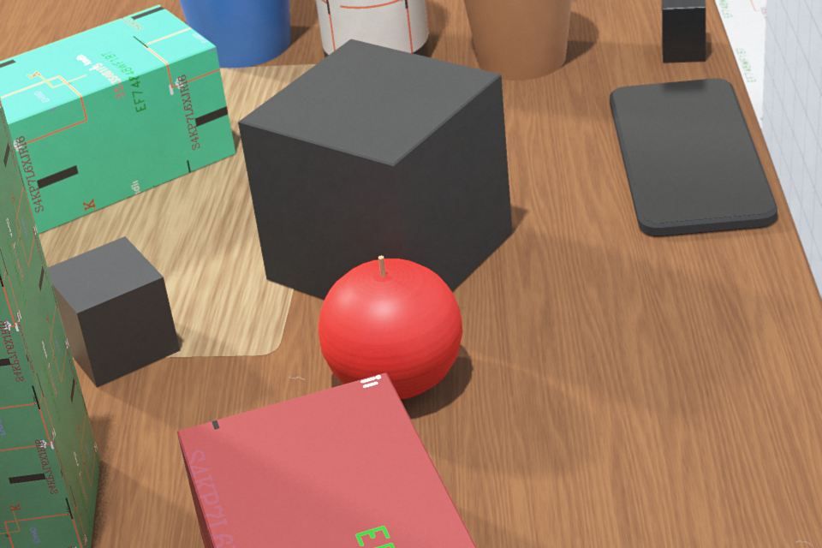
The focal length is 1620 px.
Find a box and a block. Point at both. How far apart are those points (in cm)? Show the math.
Box: at (378, 168), depth ≈ 75.3 cm
Block: at (114, 311), depth ≈ 77.4 cm
Gap in the image plane ≈ 14.3 cm
Depth gap = 77.4 − 75.3 = 2.1 cm
Distance = √(gap in the image plane² + depth gap²) = √(14.3² + 2.1²) = 14.5 cm
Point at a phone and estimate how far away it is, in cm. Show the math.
Pixel: (690, 158)
Edges: (625, 172), (753, 142)
Apparent span = √((753 − 625)² + (172 − 142)²) = 131 px
Physical span ≈ 7.5 cm
Distance from the camera = focal length × physical span ÷ apparent span = 1620 × 7.5 ÷ 131 = 92.7 cm
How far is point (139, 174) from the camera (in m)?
0.93
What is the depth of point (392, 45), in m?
1.00
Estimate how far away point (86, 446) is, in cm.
71.6
